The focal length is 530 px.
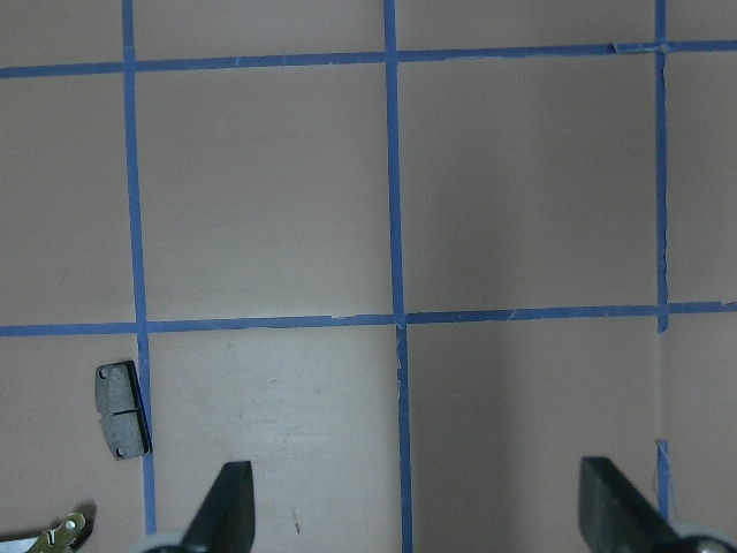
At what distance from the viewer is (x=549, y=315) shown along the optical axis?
495mm

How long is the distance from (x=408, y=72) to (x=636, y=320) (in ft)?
1.02

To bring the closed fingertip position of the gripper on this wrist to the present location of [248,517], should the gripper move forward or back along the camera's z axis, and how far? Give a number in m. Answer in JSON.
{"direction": "back", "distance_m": 0.020}

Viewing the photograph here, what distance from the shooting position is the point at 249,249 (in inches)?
19.47

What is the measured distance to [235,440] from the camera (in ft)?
1.64

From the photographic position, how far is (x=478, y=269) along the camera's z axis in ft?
1.62

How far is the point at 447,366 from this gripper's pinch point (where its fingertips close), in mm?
343

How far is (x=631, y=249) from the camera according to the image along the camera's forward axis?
1.614 ft

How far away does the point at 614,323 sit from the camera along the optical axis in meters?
0.49

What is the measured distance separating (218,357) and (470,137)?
309 millimetres

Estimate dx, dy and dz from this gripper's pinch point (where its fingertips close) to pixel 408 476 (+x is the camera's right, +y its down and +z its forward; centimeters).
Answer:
(2.2, 12.8, 34.1)

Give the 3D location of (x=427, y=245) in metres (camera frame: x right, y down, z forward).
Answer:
(0.052, -0.030, 0.493)

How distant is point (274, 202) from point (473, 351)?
0.23 m

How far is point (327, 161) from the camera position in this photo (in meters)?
0.49

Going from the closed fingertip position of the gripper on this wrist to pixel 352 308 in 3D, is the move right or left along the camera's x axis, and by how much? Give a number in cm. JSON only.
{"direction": "left", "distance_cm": 3.0}

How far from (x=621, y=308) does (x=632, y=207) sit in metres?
0.09

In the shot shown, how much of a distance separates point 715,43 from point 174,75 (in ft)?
1.62

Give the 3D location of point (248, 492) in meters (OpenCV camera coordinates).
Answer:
(-0.033, 0.056, 0.141)

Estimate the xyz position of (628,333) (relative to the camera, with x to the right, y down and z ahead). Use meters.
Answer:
(0.238, 0.051, 0.495)

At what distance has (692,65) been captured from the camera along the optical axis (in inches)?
19.09

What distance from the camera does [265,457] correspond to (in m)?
0.50

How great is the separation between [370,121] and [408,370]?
0.23 metres
